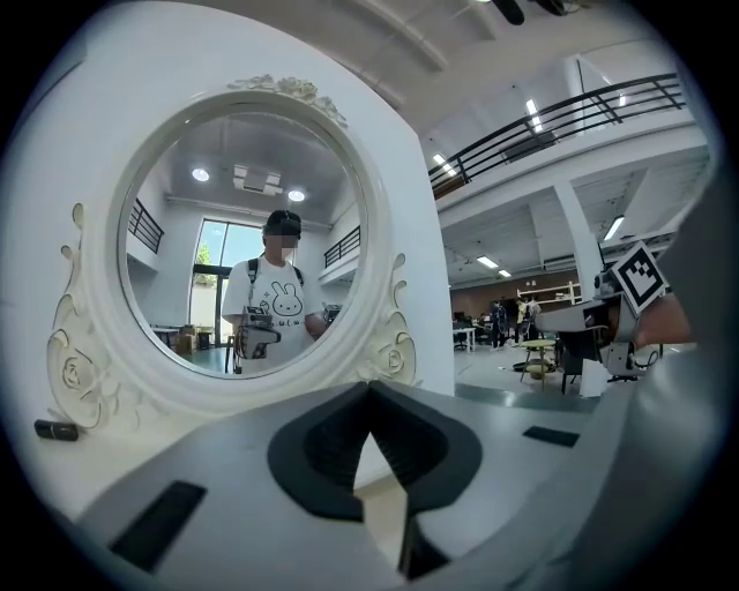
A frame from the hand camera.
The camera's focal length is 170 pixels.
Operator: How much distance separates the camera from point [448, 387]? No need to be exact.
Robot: about 54 centimeters
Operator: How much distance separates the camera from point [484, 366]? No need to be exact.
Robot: about 314 centimeters
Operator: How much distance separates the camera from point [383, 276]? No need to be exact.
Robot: about 33 centimeters
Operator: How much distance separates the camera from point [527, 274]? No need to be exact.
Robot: about 437 centimeters
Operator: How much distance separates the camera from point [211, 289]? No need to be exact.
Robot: about 22 centimeters
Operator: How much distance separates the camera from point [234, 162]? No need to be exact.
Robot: about 25 centimeters
